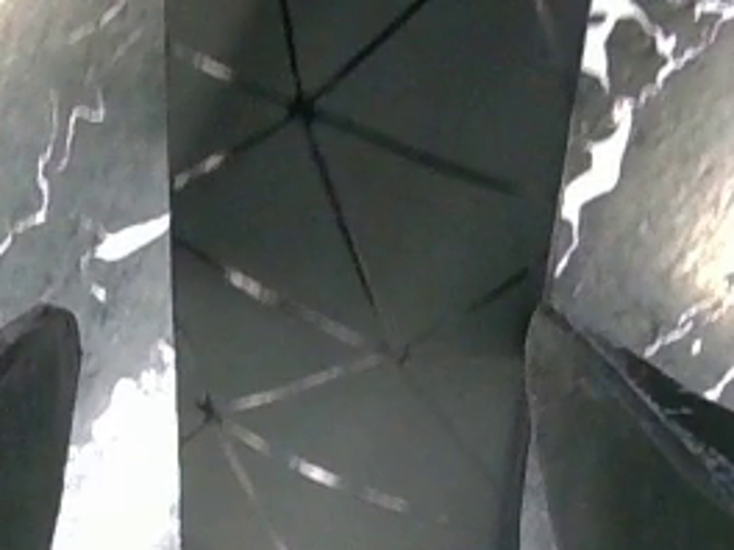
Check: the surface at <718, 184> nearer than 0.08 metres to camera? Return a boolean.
false
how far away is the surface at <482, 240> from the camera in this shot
Somewhere near 14.5 centimetres.
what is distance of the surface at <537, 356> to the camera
14.8 centimetres.
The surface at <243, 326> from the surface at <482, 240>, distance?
It comes to 3.7 centimetres.
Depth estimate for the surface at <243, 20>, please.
13.2 centimetres.
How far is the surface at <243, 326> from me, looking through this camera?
15.6 centimetres, roughly.
